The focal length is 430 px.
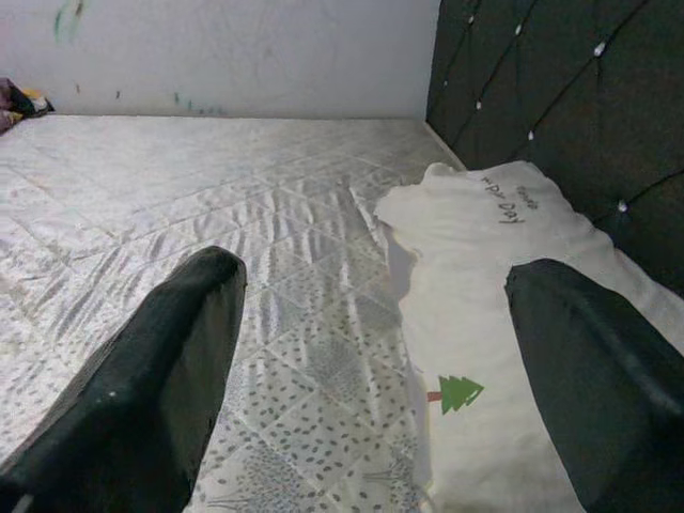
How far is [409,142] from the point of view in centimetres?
131.4

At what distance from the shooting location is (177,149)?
1211 millimetres

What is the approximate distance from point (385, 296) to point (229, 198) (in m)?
0.46

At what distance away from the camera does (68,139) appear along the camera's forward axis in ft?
4.05

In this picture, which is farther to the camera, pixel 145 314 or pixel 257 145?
pixel 257 145

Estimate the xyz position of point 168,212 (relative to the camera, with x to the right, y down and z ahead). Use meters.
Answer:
(-0.360, -0.082, 0.906)

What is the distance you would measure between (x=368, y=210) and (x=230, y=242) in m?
0.31

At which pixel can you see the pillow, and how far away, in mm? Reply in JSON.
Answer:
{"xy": [481, 322], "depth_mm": 474}

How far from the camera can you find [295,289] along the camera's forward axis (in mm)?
714

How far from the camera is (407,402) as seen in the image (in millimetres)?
541

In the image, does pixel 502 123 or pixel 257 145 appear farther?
pixel 257 145

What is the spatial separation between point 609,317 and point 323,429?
47.5 cm

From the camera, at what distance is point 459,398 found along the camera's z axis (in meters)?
0.43

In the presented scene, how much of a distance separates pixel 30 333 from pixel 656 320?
2.533ft

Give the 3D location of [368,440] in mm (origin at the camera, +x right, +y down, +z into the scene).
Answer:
(30, 215, 494)

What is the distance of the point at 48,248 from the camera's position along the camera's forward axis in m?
0.78

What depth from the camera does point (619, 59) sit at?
629 mm

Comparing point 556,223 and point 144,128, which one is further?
point 144,128
